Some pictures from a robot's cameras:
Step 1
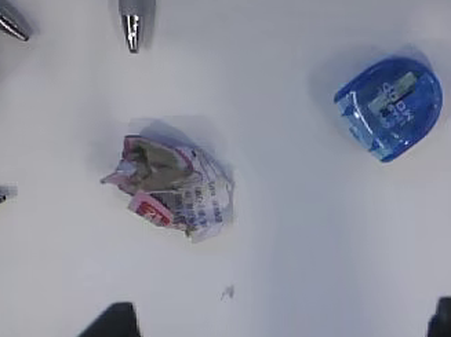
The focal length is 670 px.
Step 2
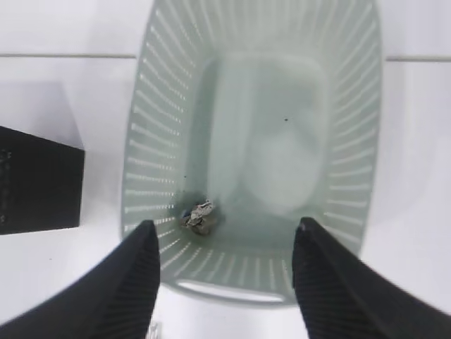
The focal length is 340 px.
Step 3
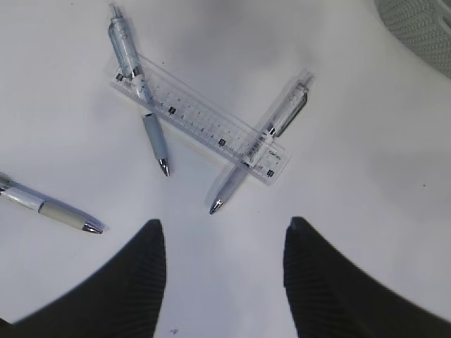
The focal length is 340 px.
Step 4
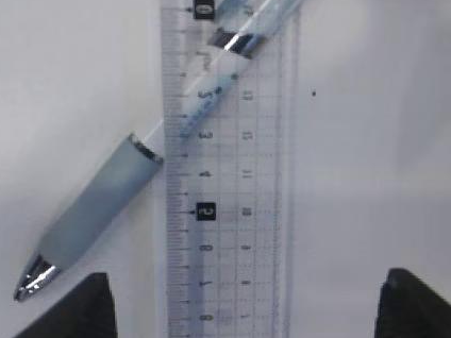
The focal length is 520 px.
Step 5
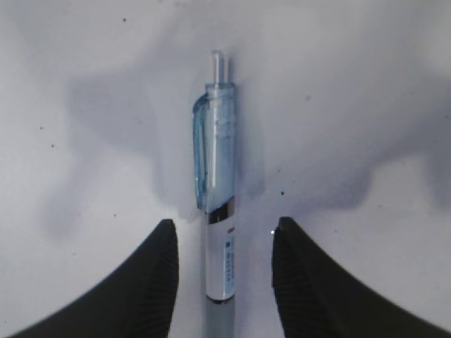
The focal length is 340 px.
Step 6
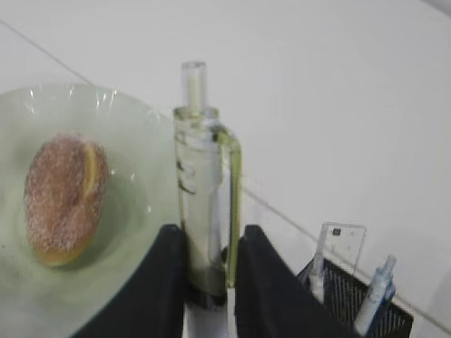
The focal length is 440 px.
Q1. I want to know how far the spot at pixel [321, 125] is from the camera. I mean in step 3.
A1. The spot at pixel [321, 125] sits about 31.1cm away.

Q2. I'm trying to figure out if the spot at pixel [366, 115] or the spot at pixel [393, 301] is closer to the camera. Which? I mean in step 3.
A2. I'd say the spot at pixel [393, 301].

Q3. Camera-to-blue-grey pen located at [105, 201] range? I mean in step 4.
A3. 13.7cm.

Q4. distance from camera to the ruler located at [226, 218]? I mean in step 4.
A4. Approximately 13.9cm.

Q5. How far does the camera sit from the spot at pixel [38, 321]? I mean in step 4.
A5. The spot at pixel [38, 321] sits about 9.5cm away.

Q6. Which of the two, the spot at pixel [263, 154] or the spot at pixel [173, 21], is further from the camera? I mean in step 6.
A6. The spot at pixel [173, 21] is farther.

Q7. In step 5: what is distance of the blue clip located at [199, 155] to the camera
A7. That's 12.8cm.

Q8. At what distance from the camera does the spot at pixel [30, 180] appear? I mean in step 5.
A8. Depth: 14.0cm.

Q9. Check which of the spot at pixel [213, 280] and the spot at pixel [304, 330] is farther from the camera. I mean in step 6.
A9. My answer is the spot at pixel [213, 280].

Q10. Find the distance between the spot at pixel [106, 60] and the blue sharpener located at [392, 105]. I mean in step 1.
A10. About 13.1cm apart.

